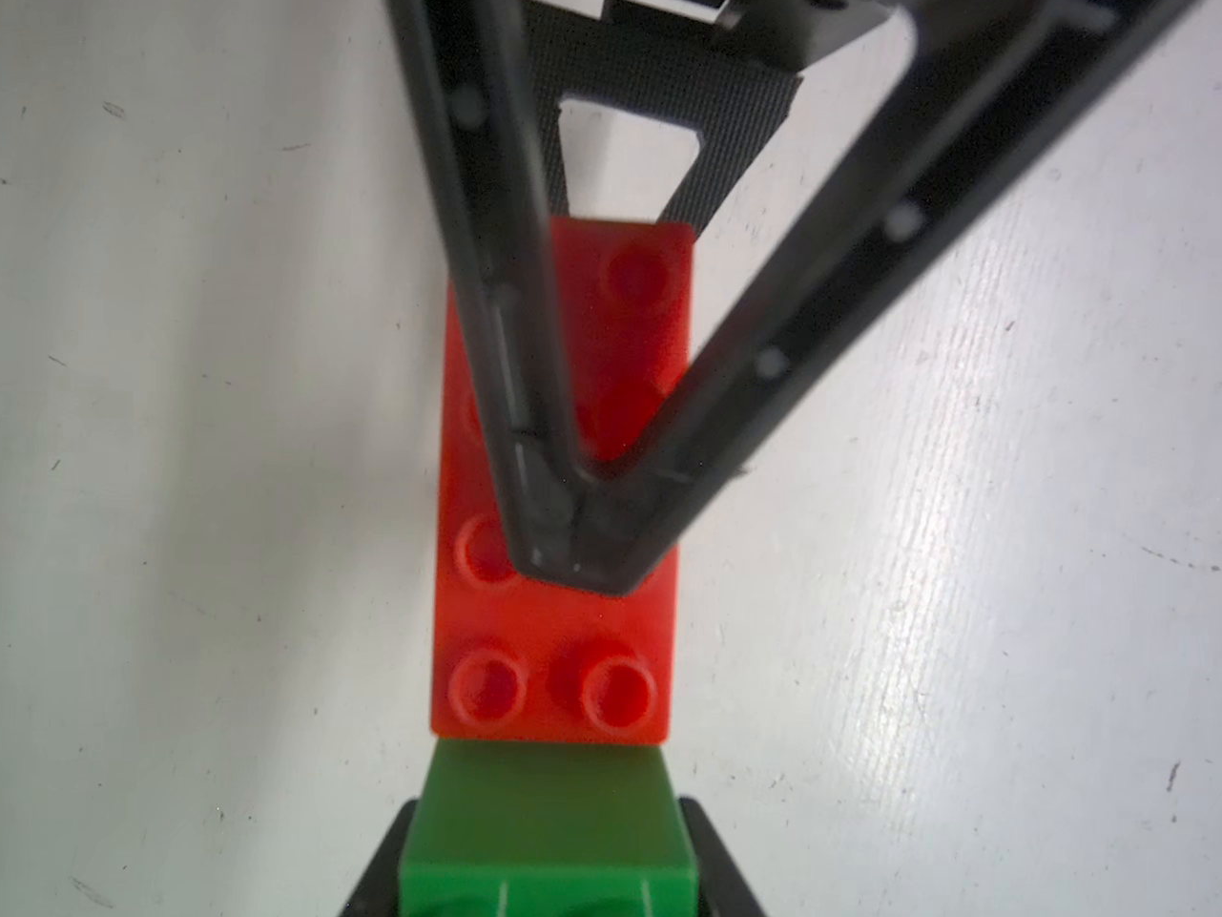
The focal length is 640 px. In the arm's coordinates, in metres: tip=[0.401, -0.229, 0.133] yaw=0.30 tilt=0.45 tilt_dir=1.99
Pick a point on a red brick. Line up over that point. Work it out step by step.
Red brick: at (556, 656)
Spot straight below the gripper: (557, 830)
Gap right in the picture ≈ 0.001 m
Gap up in the picture ≈ 0.027 m
Picture right, in the arm's axes = (cos(yaw), sin(yaw)) = (cos(0.30), sin(0.30)) = (0.955, 0.296)
Picture up, in the arm's axes = (-sin(yaw), cos(yaw)) = (-0.296, 0.955)
Move = gap right × picture right + gap up × picture up = 0.001 × (0.955, 0.296) + 0.027 × (-0.296, 0.955) = (-0.007, 0.026) m
New position = tip + move = (0.401, -0.229) + (-0.007, 0.026) = (0.394, -0.203) m
Length of the move = √((-0.007)² + 0.026²) = 0.027 m
Lined up to begin with (within 0.02 m)? 0.027 ≥ 0.02, so no
